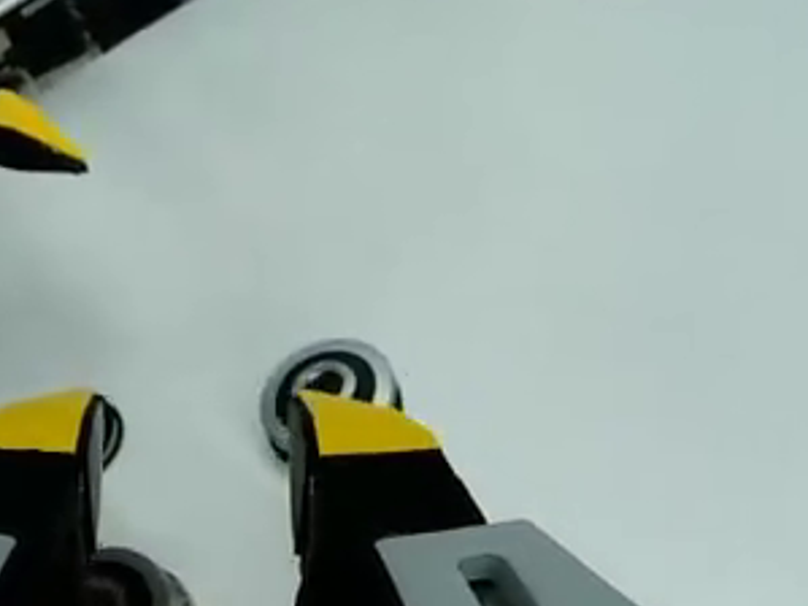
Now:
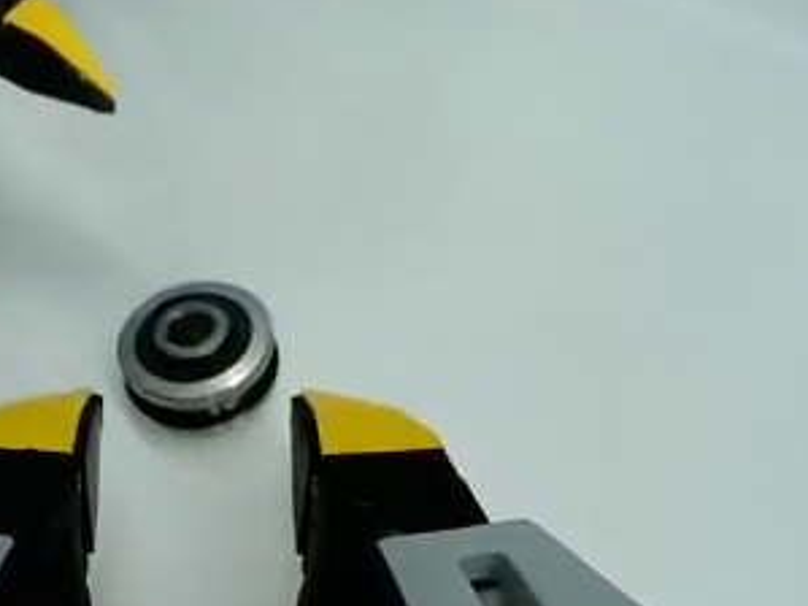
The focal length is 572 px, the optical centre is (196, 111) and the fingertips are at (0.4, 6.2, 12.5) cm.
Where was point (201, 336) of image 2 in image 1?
[335, 388]
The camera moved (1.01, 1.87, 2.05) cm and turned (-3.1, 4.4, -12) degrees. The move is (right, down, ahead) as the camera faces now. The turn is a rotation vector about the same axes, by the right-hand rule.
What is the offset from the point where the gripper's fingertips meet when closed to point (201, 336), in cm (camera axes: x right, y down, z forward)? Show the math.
Match in image 1: (335, 388)
Lens distortion: too large to triangulate
Depth by eye ≈ 14.2 cm
Right of the camera ≈ 0.1 cm
Down from the camera ≈ 5.9 cm
From the fingertips = (right, down, depth) - fingertips = (0.1, 5.9, 14.2) - (0.4, 6.2, 12.5) = (-0.3, -0.3, 1.7) cm
Would closing now pinch that exact spot? no
